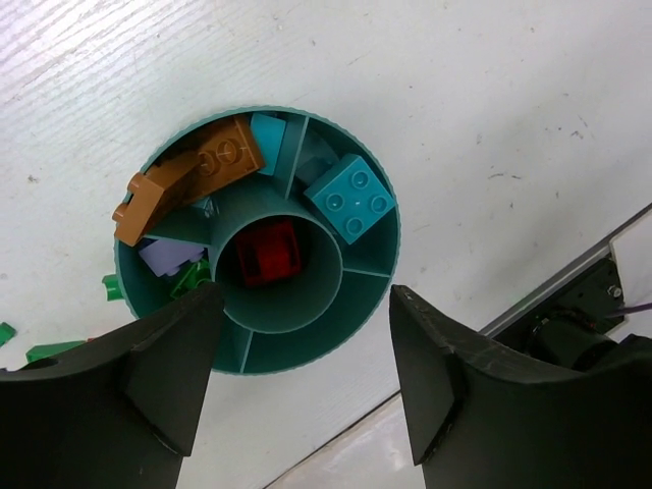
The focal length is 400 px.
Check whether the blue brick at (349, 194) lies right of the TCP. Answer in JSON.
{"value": true}
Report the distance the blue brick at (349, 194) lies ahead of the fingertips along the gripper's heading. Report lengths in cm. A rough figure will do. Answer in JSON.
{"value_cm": 6}
